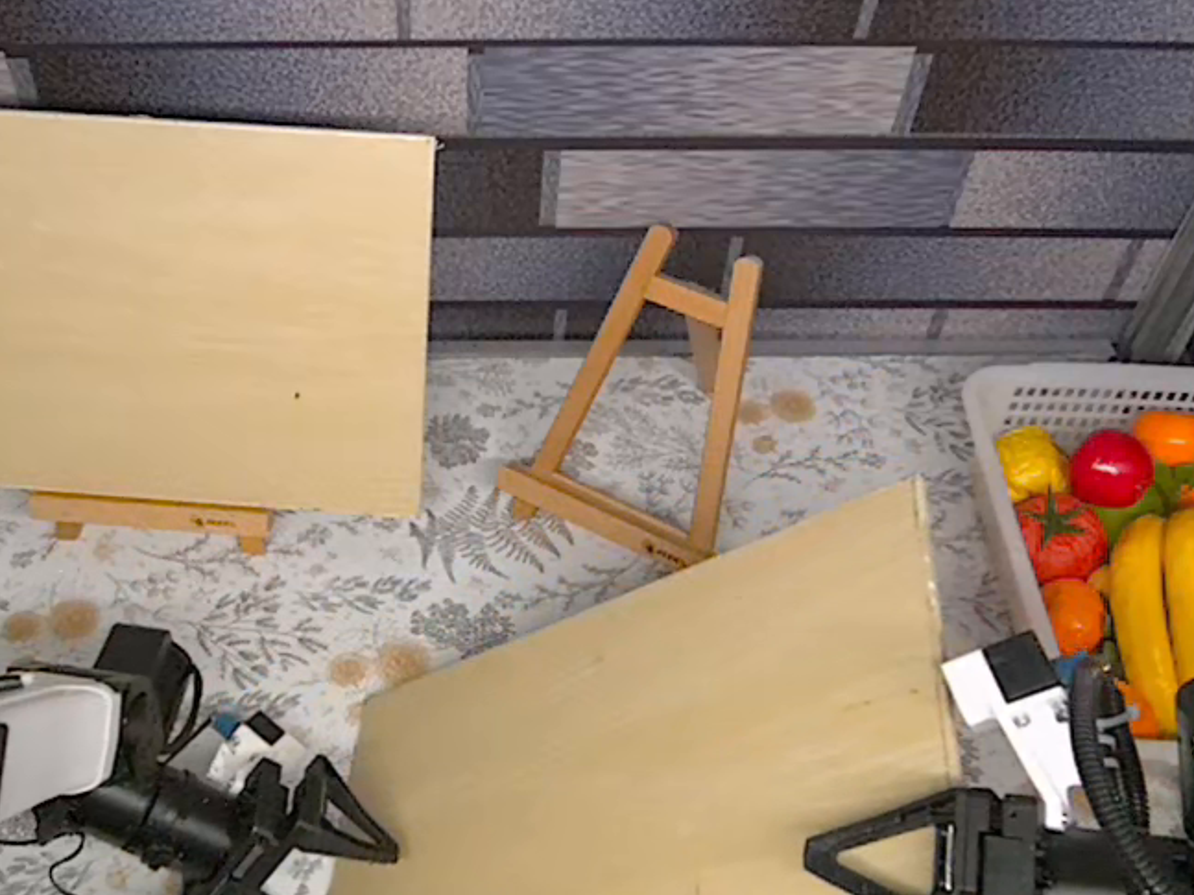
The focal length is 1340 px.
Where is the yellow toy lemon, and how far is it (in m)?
(1032, 464), 1.050 m
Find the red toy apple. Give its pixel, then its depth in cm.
(1111, 469), 101.9 cm
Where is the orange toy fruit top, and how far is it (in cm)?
(1187, 441), 103.6 cm
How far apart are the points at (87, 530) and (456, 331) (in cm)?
39.2
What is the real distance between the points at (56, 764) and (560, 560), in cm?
52.6
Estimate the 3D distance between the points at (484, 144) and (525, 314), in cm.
19.4
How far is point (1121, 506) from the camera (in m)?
1.026
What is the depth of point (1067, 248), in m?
1.199
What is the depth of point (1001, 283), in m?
1.227
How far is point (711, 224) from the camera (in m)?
1.181
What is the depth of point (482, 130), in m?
1.101
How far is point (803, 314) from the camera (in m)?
1.259
